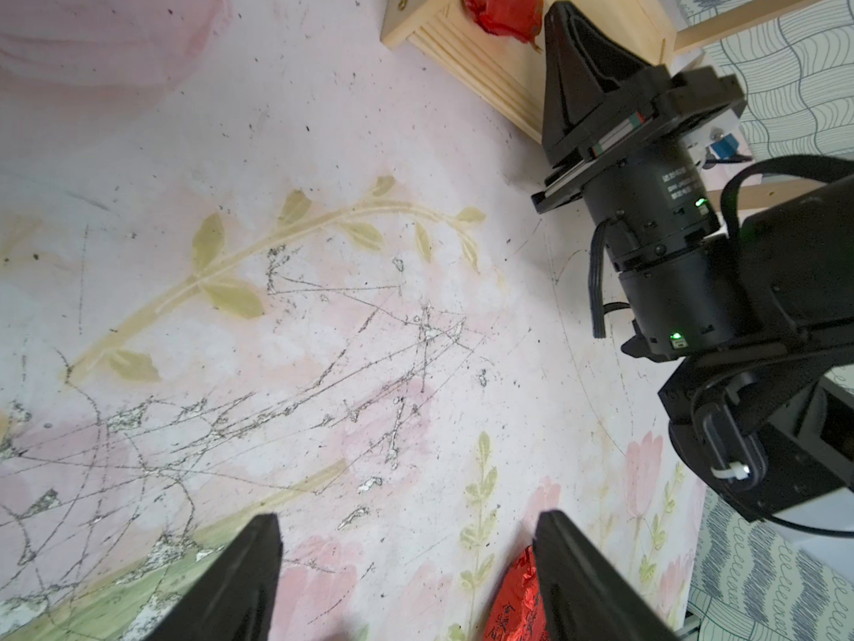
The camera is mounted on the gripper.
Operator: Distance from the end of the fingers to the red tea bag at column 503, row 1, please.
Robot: 254 millimetres.
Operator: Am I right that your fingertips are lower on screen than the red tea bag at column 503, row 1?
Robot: Yes.
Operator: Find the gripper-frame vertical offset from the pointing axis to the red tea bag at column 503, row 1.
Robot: Up 134 millimetres.
